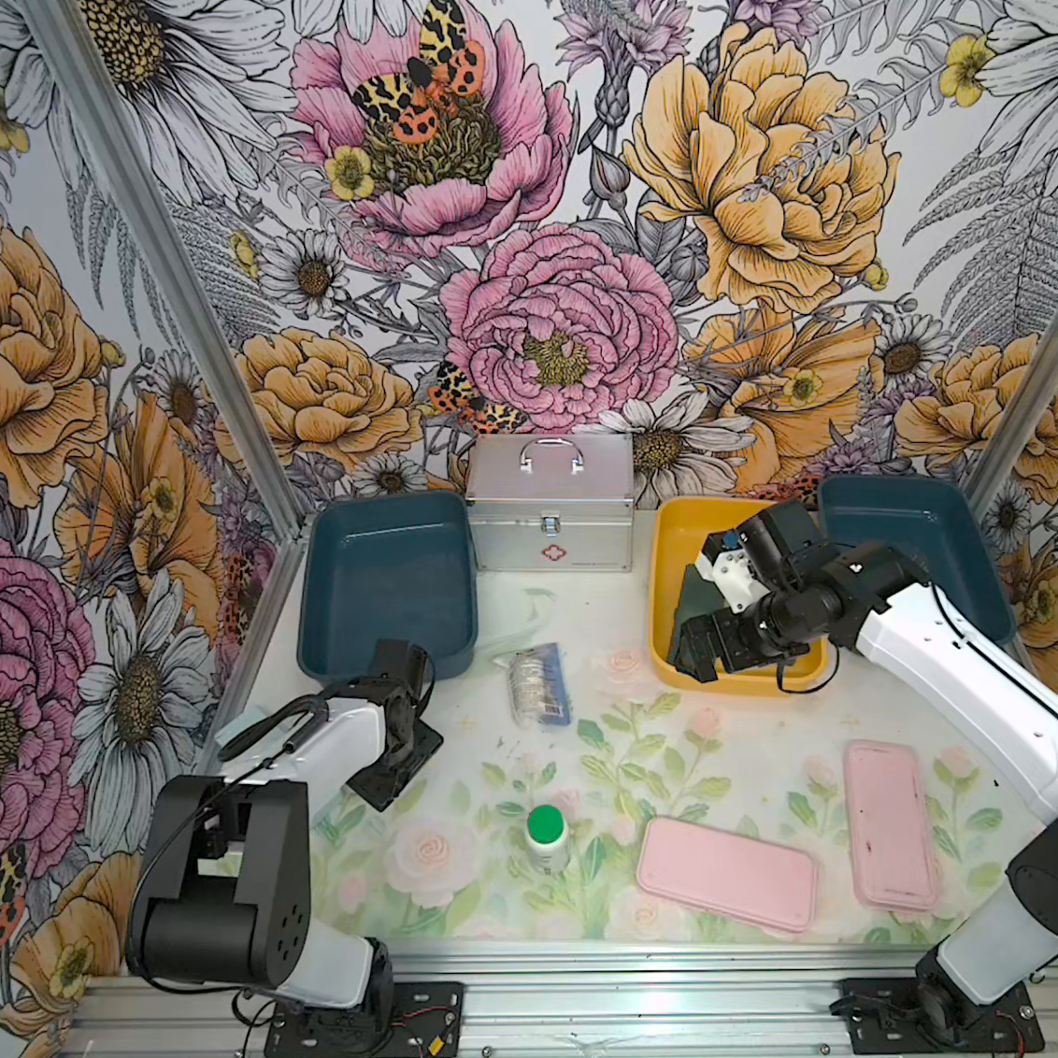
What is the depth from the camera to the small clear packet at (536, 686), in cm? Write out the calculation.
True size ≈ 12.1 cm
Edge pixels: (524, 647), (547, 726)
Size in the image = √((547 - 524)² + (726 - 647)²) = 82 px
Focal length ≈ 710 px
Depth = focal length · true size / size in the image = 710 · 12.1 / 82 = 104.8 cm
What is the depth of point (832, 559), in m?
0.635
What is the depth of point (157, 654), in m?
0.904
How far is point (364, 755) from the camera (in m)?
0.632
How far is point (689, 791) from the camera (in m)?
0.924
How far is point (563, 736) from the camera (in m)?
0.973
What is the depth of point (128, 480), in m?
0.851
